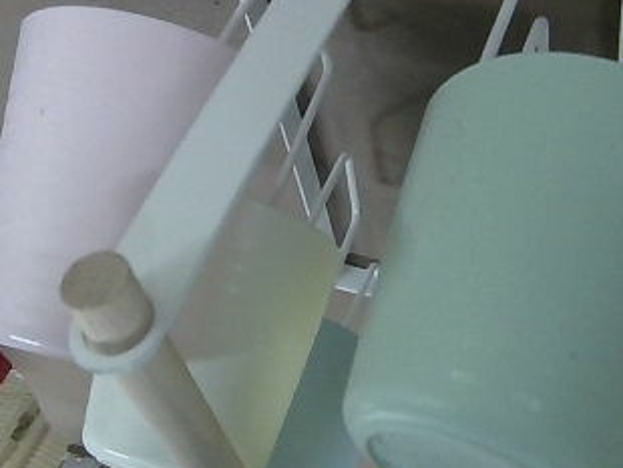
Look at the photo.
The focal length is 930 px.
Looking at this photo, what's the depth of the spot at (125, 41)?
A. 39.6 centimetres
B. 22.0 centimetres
B

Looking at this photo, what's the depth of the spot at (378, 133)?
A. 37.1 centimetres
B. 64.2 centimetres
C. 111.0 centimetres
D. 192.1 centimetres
A

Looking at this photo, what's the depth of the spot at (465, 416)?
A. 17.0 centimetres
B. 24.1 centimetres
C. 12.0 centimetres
A

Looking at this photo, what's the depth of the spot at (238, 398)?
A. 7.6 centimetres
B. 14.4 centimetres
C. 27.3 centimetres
C

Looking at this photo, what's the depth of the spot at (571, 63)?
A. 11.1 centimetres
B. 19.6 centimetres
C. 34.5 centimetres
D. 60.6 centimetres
B

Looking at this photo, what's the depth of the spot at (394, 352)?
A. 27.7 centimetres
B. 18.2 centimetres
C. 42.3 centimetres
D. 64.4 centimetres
B

